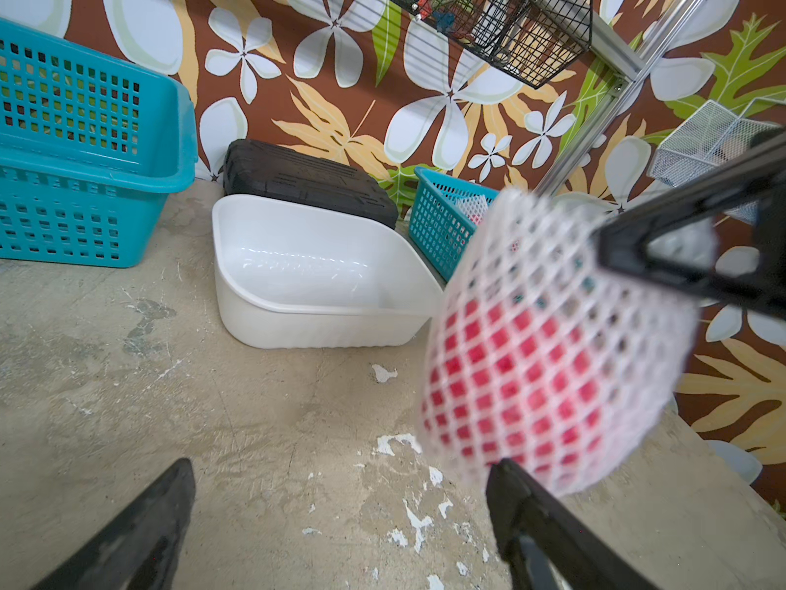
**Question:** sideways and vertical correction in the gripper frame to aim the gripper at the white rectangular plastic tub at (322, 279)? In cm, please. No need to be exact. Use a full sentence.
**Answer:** Aligning the claw with the white rectangular plastic tub at (322, 279) in gripper coordinates takes 3 centimeters left and 9 centimeters down.

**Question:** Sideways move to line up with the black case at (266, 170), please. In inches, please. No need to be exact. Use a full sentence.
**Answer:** Centering the tool tip on the black case at (266, 170) calls for a sideways translation of 4 inches left.

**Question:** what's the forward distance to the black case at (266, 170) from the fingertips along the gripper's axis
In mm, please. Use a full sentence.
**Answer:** The approach depth from the fingertips to the black case at (266, 170) is about 370 millimeters.

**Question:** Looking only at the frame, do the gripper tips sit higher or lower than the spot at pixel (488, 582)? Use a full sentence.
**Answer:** The gripper tips are higher in the frame.

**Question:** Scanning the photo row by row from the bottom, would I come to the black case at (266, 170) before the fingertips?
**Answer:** No.

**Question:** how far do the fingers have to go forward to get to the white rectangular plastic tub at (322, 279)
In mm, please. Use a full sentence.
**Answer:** The forward offset of the white rectangular plastic tub at (322, 279) from the gripper's fingertips along the gripper's axis is 310 millimeters.

